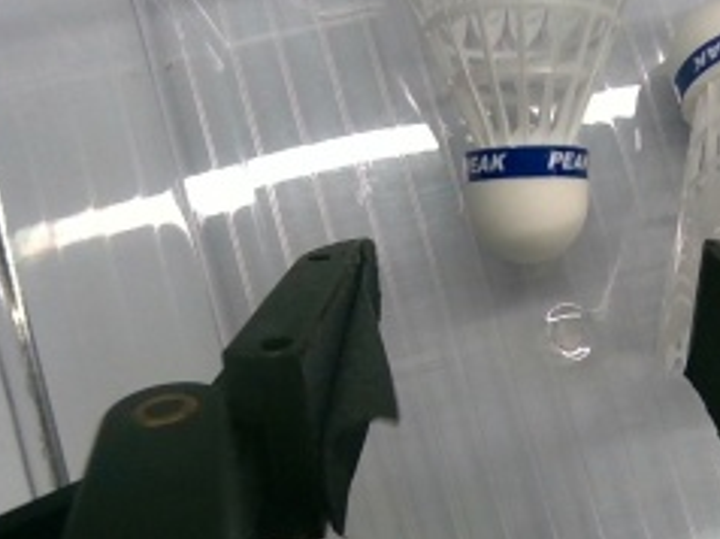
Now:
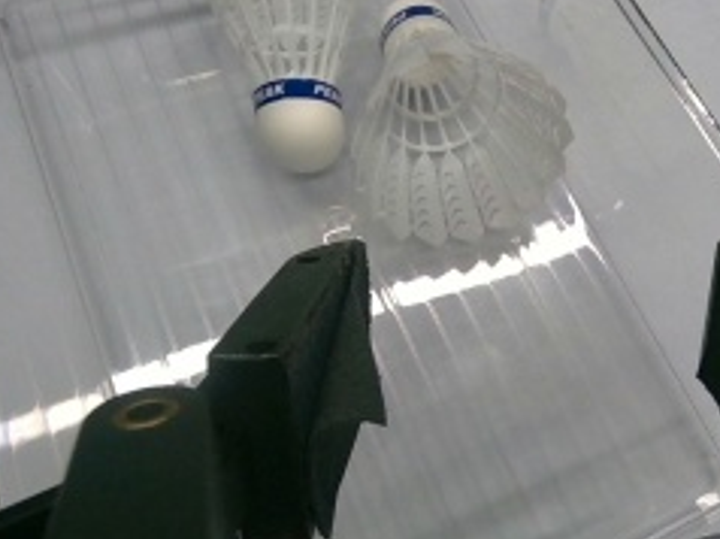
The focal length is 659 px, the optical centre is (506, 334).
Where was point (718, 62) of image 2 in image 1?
out of view
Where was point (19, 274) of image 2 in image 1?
[157, 348]
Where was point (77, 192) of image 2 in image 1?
[228, 233]
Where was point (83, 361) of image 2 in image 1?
hidden
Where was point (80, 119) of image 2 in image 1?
[232, 118]
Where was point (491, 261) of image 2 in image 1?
out of view
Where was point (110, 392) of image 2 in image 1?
hidden
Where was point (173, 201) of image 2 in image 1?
hidden
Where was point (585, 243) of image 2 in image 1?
out of view
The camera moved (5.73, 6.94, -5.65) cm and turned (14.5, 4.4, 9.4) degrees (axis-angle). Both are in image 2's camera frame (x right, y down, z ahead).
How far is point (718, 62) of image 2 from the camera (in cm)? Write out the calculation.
In image 1: out of view, so can't triangulate
Depth by eye ~ 25.6 cm
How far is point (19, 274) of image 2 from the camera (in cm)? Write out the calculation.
In image 1: (157, 348)
Lens distortion: small
With the camera's turn undone = (157, 348) rotated by (-14.5, -4.4, -9.4) degrees = (91, 592)
Parallax in y = 592 - 274 = 318 px
Pixels from centre = 592 - 334 = 258 px
Depth = (focal length * move down - pixels from centre * move ahead) / parallax = (659 * 6.94 - 258 * (-5.65)) / 318 = (4573.46 - (-1457.7)) / 318 = 6031.16 / 318 = 19.0 cm
